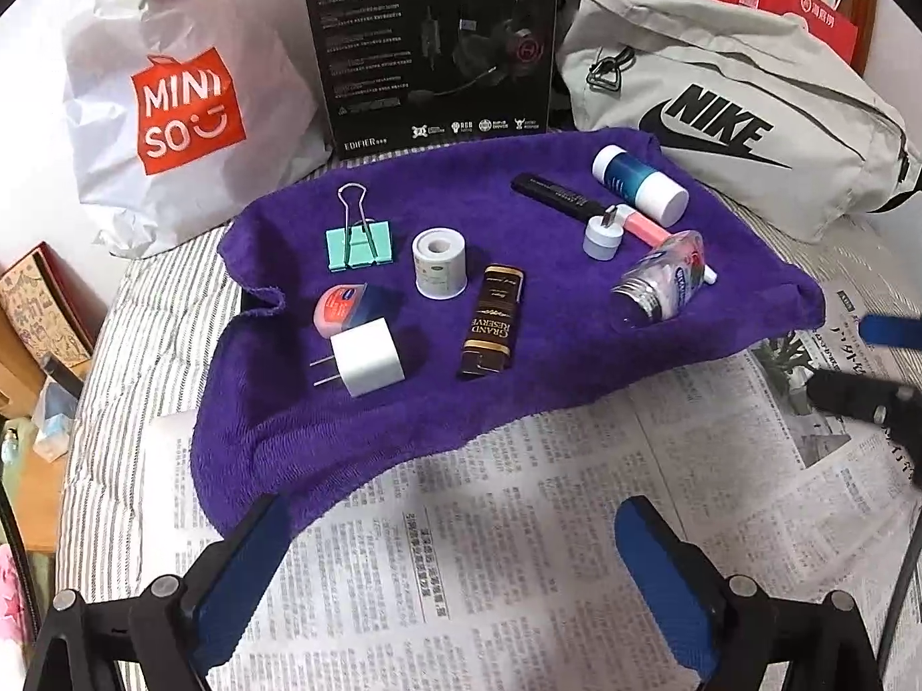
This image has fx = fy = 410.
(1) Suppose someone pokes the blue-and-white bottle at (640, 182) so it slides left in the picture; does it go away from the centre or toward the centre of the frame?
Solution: Toward the centre
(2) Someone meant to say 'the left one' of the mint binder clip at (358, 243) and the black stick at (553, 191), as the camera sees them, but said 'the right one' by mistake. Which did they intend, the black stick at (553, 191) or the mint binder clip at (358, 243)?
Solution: The mint binder clip
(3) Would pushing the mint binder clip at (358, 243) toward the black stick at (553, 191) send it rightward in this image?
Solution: Yes
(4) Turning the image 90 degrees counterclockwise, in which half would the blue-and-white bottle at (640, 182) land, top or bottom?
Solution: Top
